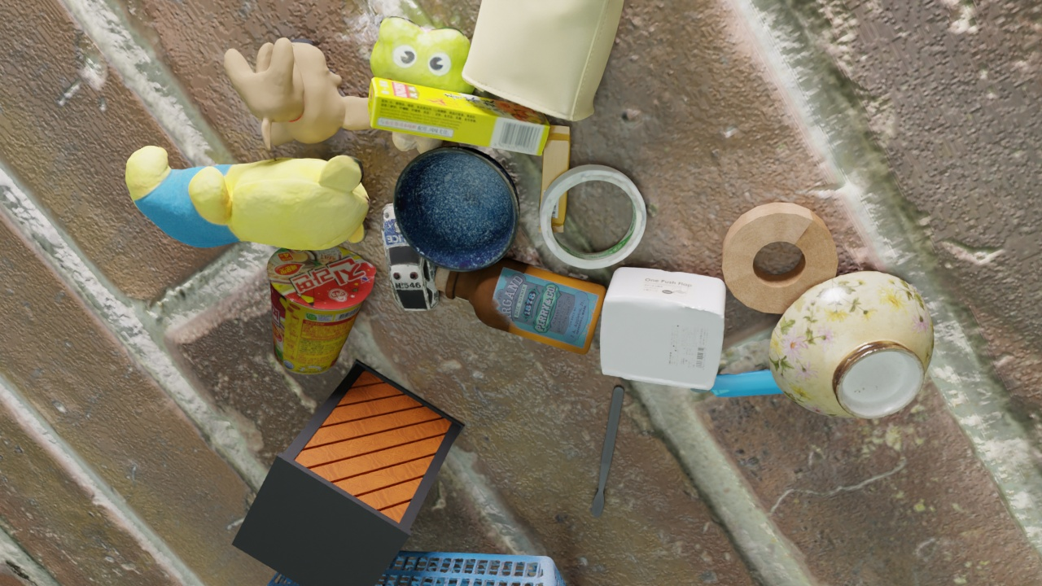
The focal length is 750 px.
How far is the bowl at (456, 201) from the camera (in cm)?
67.4
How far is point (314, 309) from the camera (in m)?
0.702
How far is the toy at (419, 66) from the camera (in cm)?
64.7
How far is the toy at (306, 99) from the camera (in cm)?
64.7
